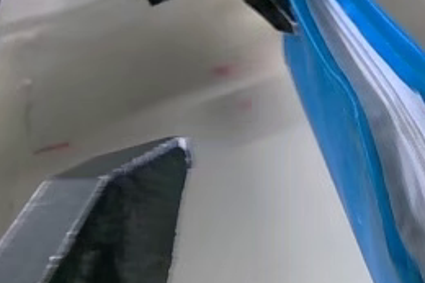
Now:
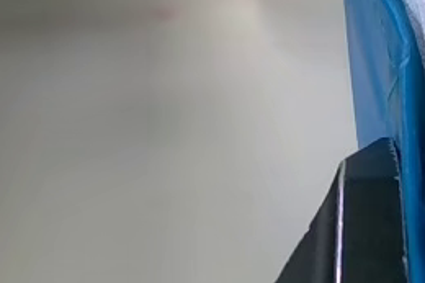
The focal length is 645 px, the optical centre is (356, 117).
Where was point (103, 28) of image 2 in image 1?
[202, 125]
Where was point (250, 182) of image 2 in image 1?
[345, 238]
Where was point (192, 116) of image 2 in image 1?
[289, 191]
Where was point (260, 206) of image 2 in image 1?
[356, 256]
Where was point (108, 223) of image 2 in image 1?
out of view
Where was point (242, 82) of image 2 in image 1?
[321, 156]
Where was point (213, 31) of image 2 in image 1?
[288, 115]
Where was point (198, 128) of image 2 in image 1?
[296, 200]
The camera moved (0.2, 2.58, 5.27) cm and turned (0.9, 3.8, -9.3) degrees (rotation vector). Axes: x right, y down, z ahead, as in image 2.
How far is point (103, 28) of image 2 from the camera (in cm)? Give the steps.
In image 1: (202, 125)
Lens distortion: small
With the camera's turn undone = (202, 125) rotated by (-0.9, -3.8, 9.3) degrees = (156, 106)
Shift in y = 106 − 28 = 78 px
Pixels from centre = 106 − 117 = -11 px
Depth = (focal length × move down − pixels from centre × move ahead) / shift = (645 × 2.58 − (-11) × 5.27) / 78 = (1664.1 − (-57.97)) / 78 = 1722.07 / 78 = 22.1 cm
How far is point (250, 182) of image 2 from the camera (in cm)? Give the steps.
In image 1: (345, 238)
Lens distortion: small
With the camera's turn undone = (345, 238) rotated by (-0.9, -3.8, 9.3) degrees = (282, 242)
Shift in y = 242 − 182 = 60 px
Pixels from centre = 242 − 117 = 125 px
Depth = (focal length × move down − pixels from centre × move ahead) / shift = (645 × 2.58 − 125 × 5.27) / 60 = (1664.1 − 658.75) / 60 = 1005.35 / 60 = 16.8 cm
